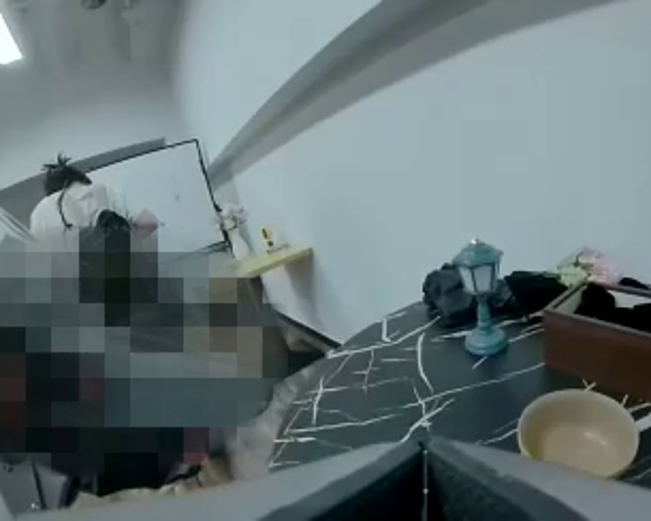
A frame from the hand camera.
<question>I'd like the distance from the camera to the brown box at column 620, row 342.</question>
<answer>0.26m</answer>
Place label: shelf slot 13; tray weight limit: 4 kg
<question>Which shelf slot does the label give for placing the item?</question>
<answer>Slot 13</answer>
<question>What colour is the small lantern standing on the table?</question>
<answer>The lantern is teal blue.</answer>
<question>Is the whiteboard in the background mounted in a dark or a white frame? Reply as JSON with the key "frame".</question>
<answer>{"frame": "dark"}</answer>
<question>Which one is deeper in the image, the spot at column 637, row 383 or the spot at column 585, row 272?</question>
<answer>the spot at column 585, row 272</answer>
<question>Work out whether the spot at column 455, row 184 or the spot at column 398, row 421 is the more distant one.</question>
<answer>the spot at column 455, row 184</answer>
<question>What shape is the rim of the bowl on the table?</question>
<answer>The bowl's rim is round.</answer>
